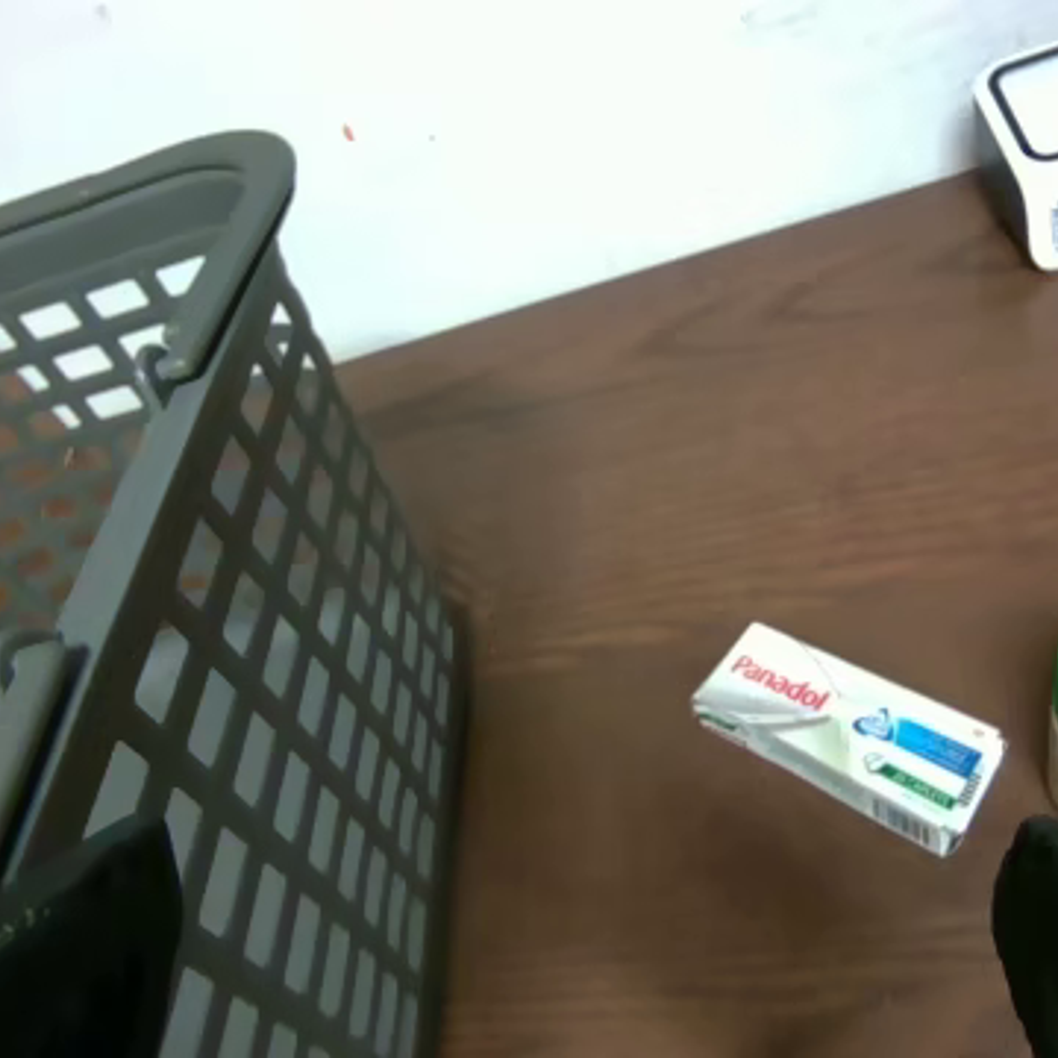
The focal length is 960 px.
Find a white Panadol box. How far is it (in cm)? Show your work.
Pixel: (871, 739)
Edge pixels: (724, 663), (979, 798)
Apparent size = √((979 - 724)² + (798 - 663)²) = 289 px
True size ≈ 11.9 cm
Depth = focal length · true size / apparent size = 960 · 11.9 / 289 = 39.5 cm
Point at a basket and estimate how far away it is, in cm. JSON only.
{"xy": [16, 577], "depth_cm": 47.7}
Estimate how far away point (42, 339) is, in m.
0.413
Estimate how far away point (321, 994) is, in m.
0.287
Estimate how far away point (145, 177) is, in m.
0.357
